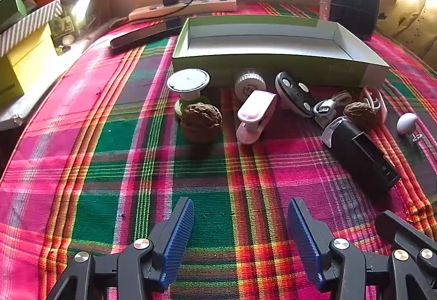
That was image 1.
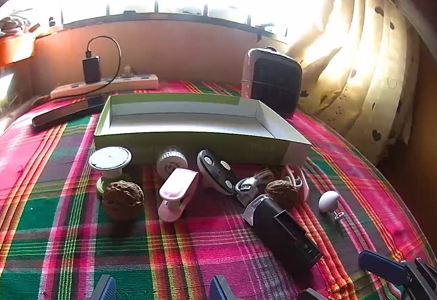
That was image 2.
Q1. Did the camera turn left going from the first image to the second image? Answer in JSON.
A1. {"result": "no"}

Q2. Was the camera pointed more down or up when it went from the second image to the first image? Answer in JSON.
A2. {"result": "down"}

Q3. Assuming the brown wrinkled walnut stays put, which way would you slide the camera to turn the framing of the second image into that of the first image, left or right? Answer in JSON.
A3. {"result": "left"}

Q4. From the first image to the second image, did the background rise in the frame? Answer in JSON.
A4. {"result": "no"}

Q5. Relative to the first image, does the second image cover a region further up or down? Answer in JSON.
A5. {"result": "up"}

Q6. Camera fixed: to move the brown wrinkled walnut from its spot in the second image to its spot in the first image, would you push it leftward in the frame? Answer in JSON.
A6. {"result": "no"}

